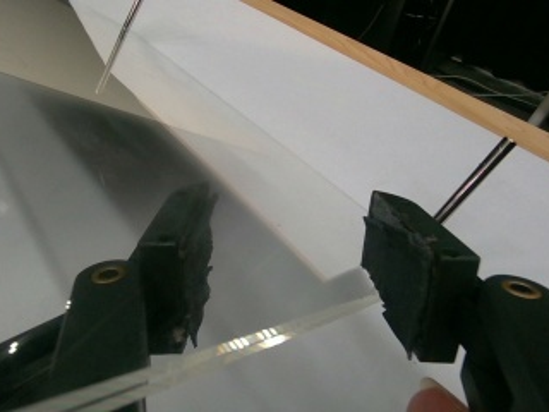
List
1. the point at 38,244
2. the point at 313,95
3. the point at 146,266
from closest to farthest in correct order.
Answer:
the point at 146,266 < the point at 38,244 < the point at 313,95

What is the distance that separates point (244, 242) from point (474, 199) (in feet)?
0.485

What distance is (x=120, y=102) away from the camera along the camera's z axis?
26.2cm

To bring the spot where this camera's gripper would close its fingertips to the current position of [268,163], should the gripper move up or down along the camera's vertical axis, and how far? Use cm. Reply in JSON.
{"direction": "up", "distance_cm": 3.3}

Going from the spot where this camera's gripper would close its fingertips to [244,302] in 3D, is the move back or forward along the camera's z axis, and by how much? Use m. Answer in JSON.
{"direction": "forward", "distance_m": 0.052}

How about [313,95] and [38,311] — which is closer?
[38,311]

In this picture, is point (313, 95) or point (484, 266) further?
point (313, 95)

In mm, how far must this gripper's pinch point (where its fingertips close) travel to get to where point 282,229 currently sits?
86

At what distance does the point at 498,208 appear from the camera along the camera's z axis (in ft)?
0.769

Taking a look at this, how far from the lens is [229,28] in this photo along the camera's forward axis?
0.387m

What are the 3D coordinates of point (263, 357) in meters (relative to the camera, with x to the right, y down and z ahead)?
(-0.005, 0.061, 0.149)

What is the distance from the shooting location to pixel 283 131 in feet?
0.861

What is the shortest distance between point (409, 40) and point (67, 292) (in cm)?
177.9

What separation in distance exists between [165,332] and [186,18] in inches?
15.71

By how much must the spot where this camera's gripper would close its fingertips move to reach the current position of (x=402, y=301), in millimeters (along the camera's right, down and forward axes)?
(28, 15, -27)

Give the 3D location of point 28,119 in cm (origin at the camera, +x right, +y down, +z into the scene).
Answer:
(-16.2, -5.7, 23.3)

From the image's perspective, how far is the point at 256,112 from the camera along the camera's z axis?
0.906 feet

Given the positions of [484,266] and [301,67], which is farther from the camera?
[301,67]

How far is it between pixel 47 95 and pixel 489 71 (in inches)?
84.59

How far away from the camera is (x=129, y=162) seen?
0.716 ft

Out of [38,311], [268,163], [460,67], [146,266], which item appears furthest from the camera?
[460,67]

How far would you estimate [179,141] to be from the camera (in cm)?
23.8

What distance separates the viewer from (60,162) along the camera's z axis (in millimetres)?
210

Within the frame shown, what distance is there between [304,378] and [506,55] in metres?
2.152

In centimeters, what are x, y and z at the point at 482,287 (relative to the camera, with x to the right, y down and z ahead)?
(3.8, 1.5, 7.1)

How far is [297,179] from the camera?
22.8cm
